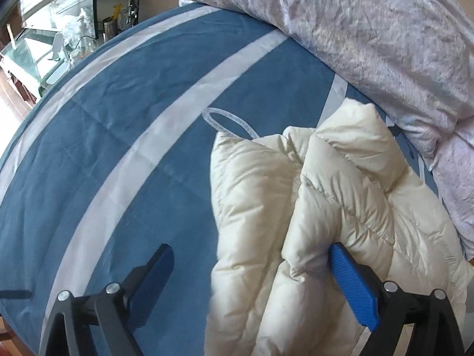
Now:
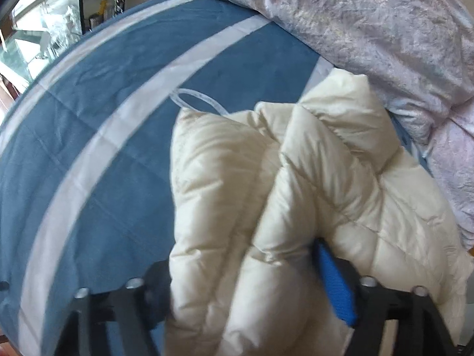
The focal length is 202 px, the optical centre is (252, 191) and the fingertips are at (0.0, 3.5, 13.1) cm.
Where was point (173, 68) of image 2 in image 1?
[202, 85]
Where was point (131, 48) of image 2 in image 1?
[158, 61]
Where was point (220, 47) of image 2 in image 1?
[245, 65]
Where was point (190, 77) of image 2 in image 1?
[219, 95]
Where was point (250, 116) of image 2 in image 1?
[280, 140]
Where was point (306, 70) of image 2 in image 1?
[324, 90]
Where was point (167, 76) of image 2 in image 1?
[198, 93]
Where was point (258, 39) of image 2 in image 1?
[279, 57]
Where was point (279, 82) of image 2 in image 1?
[300, 102]
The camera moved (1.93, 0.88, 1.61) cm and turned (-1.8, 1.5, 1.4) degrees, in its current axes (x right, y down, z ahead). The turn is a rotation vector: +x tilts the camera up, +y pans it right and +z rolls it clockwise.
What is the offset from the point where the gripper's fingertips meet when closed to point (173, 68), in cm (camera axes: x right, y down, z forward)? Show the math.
Match in image 1: (202, 85)
Lens distortion: too large to triangulate
Depth by eye ≈ 16.0 cm
Right of the camera ≈ -7.8 cm
Down from the camera ≈ -12.1 cm
Offset = (right, down, depth) − fingertips = (-7.8, -12.1, 16.0) − (0.0, 3.5, 13.1) = (-7.8, -15.6, 2.9) cm
Between the fingers? no
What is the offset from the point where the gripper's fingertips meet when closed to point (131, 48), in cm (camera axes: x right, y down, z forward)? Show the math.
Match in image 1: (158, 61)
Lens distortion: too large to triangulate
Depth by eye ≈ 14.7 cm
Right of the camera ≈ -13.1 cm
Down from the camera ≈ -15.4 cm
Offset = (right, down, depth) − fingertips = (-13.1, -15.4, 14.7) − (0.0, 3.5, 13.1) = (-13.1, -18.9, 1.6) cm
Between the fingers? no
